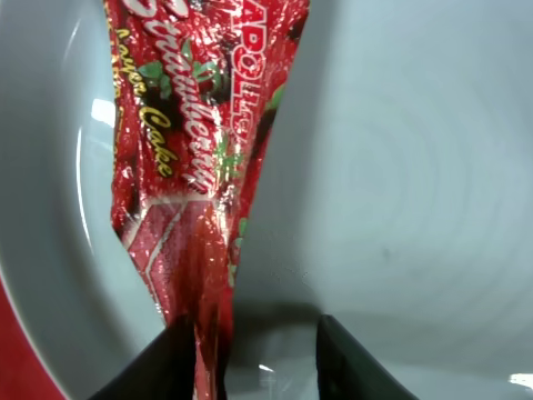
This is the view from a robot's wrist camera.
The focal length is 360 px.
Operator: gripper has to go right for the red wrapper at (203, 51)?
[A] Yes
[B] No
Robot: [B]
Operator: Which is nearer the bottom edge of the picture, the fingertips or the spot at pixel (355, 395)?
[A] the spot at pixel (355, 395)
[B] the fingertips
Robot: [A]
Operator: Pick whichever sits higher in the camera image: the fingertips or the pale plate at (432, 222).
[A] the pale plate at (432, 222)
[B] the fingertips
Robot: [A]
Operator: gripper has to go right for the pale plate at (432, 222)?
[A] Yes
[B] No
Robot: [A]
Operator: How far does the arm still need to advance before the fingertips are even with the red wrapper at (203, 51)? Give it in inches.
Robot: 0.6 in.
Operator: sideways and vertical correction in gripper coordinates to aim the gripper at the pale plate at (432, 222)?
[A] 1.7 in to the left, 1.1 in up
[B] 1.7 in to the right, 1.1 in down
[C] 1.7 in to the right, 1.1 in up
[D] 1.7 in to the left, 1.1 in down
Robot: [C]
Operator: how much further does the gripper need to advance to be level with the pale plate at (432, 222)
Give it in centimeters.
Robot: 0.7 cm.
